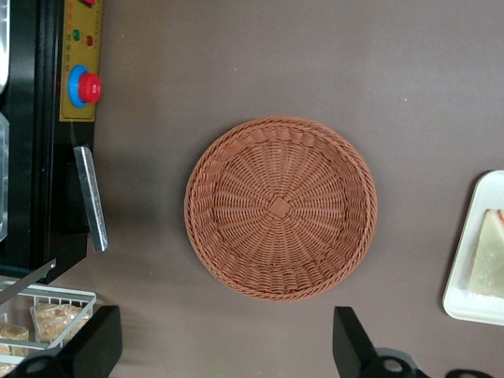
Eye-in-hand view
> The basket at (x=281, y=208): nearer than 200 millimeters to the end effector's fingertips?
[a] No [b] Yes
[a] No
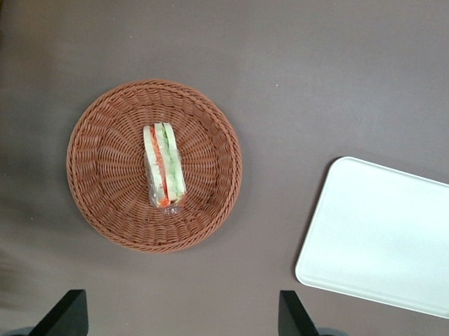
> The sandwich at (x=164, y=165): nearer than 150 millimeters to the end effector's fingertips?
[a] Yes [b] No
[b] No
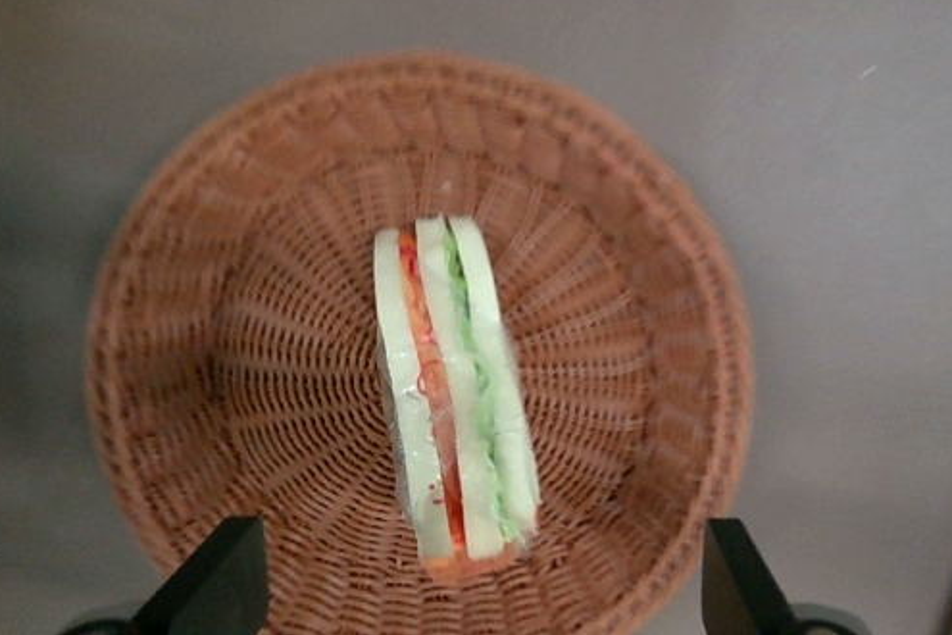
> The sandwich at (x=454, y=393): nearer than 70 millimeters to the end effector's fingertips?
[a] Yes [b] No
[b] No
